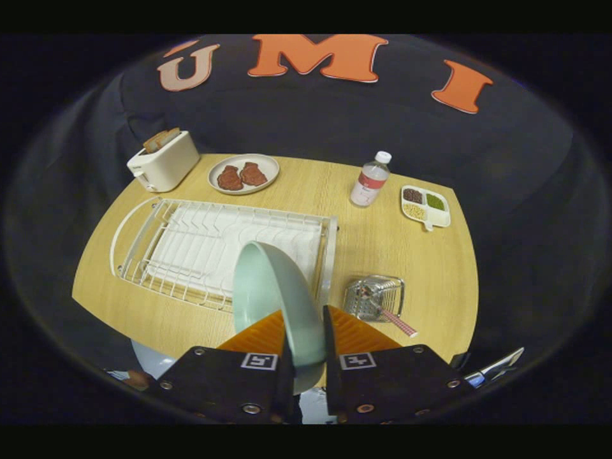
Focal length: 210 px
Operator: Camera distance of the point at 411,377? Give it in millimeters. Roughly is fine.
Robot: 50mm.
Operator: Work out how far the round wooden table at 400,248 is from the camera's viewpoint. Give it in millimeters. Roughly is fine.
Robot: 459mm.
Operator: depth of the divided white snack tray at 425,205
Give it in millimeters. Roughly is fine.
Robot: 508mm.
Operator: Kindly provide the distance between the round wooden table at 400,248 and the white toaster at 164,162. Give it in millimeters. Roughly is fine.
Robot: 640mm.
Operator: How far are the point at 208,103 and the divided white snack tray at 425,205 from each other? Give it in millimeters. Roughly is fine.
Robot: 723mm.
Operator: Does the gap between the lens and the white toaster at 164,162 exceed 700mm?
Robot: No.
Operator: Could you estimate how far the point at 169,317 is from the camera? Give it in millimeters. Roughly is fine.
Robot: 326mm.
